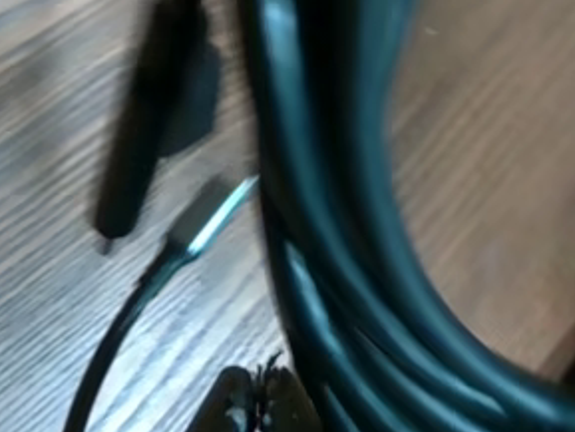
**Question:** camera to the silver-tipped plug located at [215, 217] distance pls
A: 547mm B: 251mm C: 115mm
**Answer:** B

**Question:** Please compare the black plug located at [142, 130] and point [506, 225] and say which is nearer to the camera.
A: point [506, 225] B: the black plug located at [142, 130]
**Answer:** B

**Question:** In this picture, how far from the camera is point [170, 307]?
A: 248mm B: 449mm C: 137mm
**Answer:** A

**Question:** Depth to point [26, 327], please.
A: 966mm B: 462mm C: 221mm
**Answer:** C

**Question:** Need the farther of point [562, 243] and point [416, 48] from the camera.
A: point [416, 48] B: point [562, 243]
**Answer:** B

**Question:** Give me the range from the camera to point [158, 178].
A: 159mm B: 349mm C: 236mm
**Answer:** C

